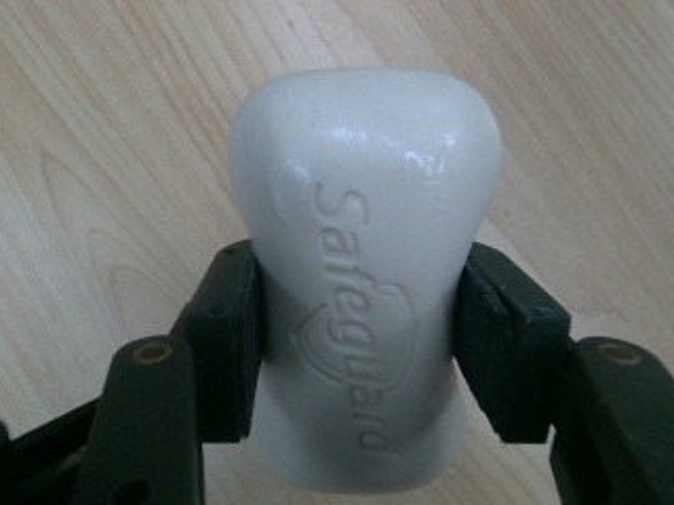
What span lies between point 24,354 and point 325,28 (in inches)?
5.93

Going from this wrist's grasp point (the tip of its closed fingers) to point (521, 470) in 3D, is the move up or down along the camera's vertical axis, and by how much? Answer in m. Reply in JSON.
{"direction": "down", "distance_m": 0.064}

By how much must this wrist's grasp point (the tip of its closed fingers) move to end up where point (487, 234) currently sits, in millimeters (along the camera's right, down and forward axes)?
(44, -12, 38)

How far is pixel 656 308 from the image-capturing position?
0.150 metres

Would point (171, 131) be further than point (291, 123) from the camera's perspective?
Yes

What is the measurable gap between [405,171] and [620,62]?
12.8 centimetres

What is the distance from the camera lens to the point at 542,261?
151mm

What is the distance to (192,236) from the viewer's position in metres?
0.151

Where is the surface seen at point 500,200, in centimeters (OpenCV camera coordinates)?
(5.3, -1.7, 15.1)

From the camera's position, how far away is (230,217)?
0.152 m

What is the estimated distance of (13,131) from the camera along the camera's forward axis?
153 mm

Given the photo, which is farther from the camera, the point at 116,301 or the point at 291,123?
the point at 116,301

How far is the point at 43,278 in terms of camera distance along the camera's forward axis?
151mm

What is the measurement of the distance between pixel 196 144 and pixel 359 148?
0.101 m

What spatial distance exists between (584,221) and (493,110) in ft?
0.153

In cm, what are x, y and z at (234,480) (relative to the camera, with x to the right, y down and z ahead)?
(-3.4, 7.5, 14.9)

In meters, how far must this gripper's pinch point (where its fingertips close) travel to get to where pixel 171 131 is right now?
0.087

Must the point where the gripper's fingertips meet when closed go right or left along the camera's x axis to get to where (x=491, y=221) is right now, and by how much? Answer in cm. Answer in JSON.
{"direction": "right", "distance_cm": 4.6}

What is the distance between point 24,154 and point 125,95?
4.1 cm

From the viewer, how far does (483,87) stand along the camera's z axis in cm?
15.3

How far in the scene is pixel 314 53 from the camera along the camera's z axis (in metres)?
0.153

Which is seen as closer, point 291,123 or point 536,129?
point 291,123

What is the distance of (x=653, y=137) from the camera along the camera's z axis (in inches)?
5.97

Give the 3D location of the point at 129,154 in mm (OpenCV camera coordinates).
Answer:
(-70, -33, 152)

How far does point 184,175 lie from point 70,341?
0.224ft
